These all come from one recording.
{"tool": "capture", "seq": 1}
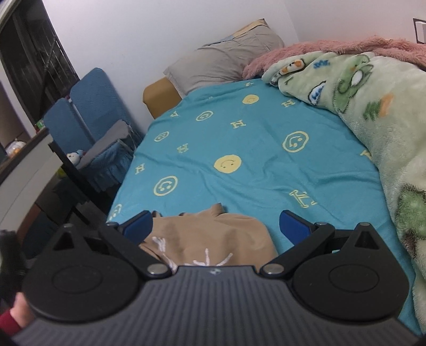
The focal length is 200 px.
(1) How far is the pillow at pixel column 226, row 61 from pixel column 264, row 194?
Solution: ~0.846 metres
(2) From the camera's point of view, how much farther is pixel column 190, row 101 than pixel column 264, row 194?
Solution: ~0.588 metres
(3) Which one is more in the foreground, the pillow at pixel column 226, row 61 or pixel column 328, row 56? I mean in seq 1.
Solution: pixel column 328, row 56
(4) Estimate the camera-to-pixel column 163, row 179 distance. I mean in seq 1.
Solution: ~0.540 metres
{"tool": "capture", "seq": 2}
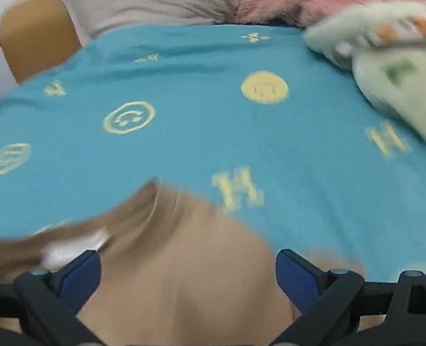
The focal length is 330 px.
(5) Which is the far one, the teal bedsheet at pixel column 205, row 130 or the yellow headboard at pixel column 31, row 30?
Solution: the yellow headboard
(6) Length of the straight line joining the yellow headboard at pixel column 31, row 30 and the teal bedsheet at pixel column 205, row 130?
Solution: ~0.601 metres
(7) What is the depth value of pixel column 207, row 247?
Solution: ~0.247 metres
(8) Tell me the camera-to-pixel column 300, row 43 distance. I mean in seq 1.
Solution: ~0.654 metres
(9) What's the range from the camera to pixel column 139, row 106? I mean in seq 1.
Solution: ~1.297 metres
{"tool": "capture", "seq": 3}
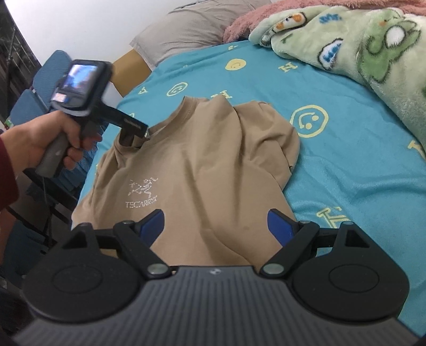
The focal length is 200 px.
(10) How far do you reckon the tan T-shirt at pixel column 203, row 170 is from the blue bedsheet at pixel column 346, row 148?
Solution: ~0.209 metres
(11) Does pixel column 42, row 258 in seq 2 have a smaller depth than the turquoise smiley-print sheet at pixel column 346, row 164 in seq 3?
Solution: no
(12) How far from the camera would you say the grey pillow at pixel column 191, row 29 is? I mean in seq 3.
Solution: ~0.716 metres
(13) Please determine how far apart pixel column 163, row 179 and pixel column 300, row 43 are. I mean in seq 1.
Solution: ~0.740 metres
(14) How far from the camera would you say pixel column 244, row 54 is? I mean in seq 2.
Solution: ~0.542 metres
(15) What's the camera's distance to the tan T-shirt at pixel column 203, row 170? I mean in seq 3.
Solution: ~0.282 metres
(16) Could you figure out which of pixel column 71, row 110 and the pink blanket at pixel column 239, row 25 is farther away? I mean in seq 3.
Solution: the pink blanket at pixel column 239, row 25
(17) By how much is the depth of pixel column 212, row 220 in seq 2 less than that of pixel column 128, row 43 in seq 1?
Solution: 0.771 metres
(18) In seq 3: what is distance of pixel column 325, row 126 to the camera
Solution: ~0.275 metres
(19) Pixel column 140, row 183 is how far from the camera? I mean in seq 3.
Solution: ~0.314 metres
